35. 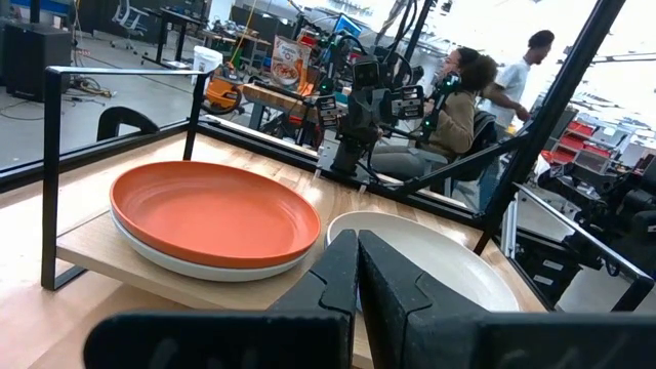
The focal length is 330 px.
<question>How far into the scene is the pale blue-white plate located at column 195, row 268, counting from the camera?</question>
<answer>Roughly 0.252 meters.</answer>
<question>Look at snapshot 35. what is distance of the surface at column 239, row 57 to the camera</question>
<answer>Roughly 4.055 meters.</answer>
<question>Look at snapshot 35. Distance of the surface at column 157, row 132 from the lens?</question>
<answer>Roughly 0.625 meters.</answer>
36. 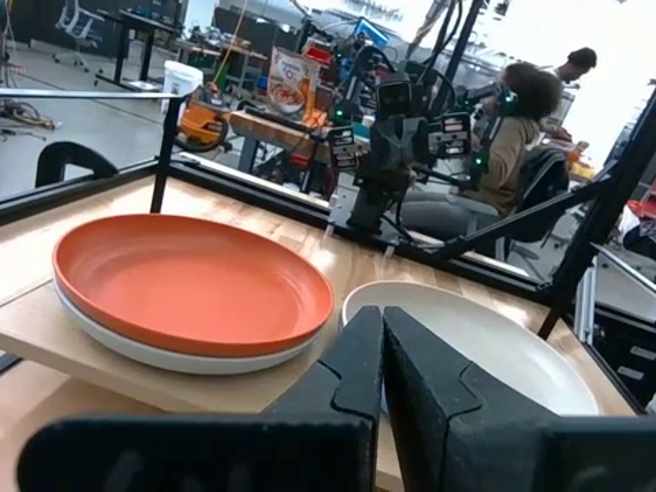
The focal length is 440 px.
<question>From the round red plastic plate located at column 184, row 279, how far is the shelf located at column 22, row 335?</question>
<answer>Roughly 0.116 meters.</answer>
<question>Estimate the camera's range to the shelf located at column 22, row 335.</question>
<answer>Roughly 0.273 meters.</answer>
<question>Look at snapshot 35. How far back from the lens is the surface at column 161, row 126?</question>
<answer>Roughly 0.661 meters.</answer>
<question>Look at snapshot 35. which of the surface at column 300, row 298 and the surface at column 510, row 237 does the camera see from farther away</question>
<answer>The surface at column 510, row 237.</answer>
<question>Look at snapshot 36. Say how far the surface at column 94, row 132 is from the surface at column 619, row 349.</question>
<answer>Roughly 3.839 meters.</answer>
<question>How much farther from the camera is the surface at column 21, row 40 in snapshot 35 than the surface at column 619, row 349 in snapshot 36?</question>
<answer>1.778 meters.</answer>
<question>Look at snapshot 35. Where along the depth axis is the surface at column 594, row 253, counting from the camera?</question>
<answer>Roughly 0.785 meters.</answer>
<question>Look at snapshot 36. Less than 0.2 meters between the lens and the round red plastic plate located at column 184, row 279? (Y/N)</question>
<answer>N.</answer>
